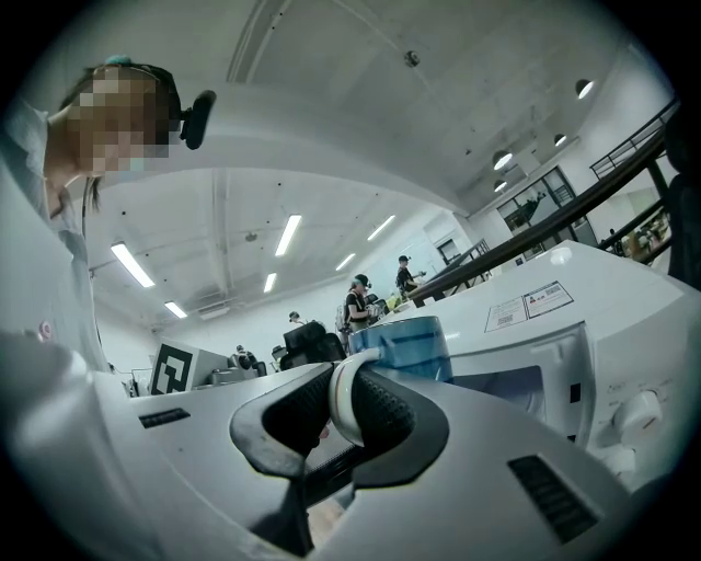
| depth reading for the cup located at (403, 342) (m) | 0.10 |
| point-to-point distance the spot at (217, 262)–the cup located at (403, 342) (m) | 4.29 |
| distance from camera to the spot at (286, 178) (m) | 2.46 |
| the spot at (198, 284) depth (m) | 3.26 |
